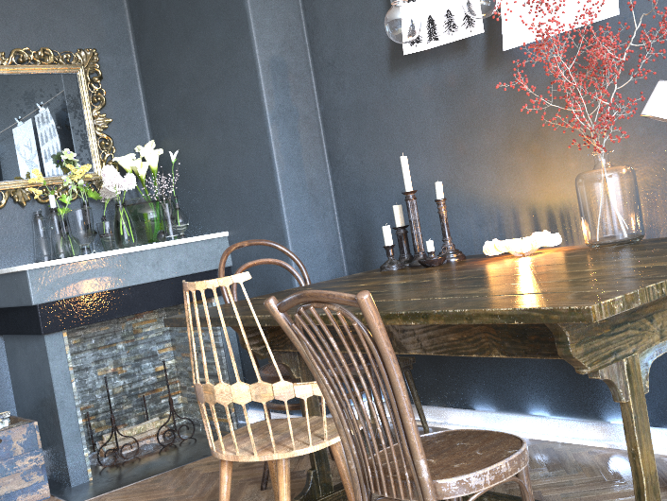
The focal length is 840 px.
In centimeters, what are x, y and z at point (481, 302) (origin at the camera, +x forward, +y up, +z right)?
(176, -11, 31)

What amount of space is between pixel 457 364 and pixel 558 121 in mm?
1113

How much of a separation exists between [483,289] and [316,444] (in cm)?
62

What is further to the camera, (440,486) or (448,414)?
(448,414)

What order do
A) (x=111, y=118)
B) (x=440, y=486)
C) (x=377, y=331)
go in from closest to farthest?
(x=377, y=331) < (x=440, y=486) < (x=111, y=118)

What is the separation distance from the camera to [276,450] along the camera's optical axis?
2.18 meters

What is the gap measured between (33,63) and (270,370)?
2192 mm

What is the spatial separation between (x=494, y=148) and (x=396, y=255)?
73 centimetres

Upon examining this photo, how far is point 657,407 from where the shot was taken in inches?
110

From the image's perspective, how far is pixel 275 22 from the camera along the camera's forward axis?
12.4ft

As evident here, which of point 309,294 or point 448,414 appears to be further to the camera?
point 448,414

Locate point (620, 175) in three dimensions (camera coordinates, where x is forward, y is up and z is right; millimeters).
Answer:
(2441, 221, 843)

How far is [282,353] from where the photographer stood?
2.72 metres

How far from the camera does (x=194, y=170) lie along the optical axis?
14.0 ft

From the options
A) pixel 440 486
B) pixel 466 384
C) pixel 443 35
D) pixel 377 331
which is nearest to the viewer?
pixel 377 331

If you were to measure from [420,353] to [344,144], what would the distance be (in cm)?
181

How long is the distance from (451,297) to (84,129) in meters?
2.93

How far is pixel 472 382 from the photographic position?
3.42 metres

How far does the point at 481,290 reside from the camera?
6.43 ft

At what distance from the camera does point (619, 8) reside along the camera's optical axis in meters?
2.66

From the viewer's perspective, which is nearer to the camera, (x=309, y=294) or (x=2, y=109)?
(x=309, y=294)

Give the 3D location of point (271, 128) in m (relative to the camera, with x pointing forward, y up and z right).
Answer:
(3.72, 0.54, -0.27)

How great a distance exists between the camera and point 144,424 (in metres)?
4.04
